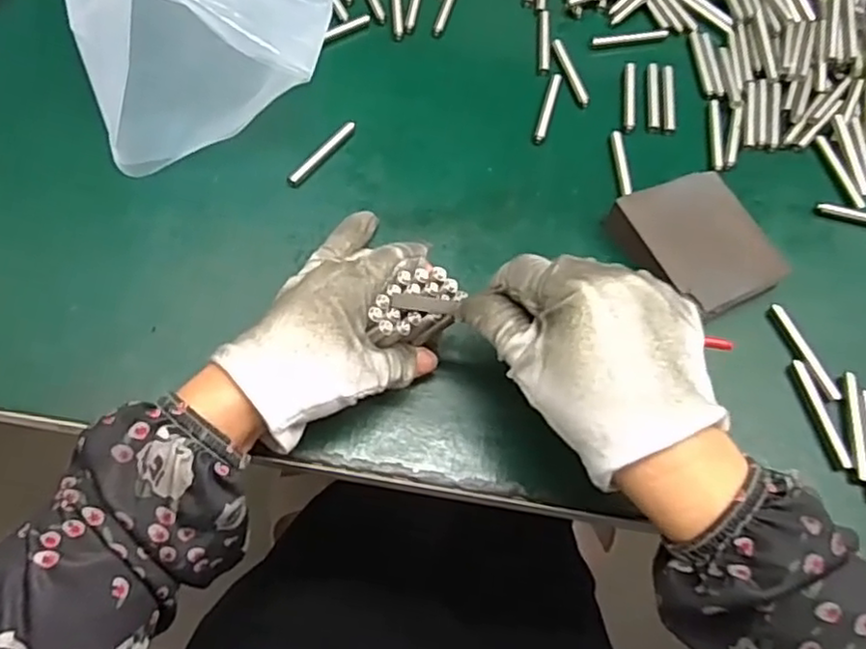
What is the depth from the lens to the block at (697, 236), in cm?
38.6
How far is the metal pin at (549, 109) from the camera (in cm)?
44.3
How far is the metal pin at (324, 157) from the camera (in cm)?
41.7
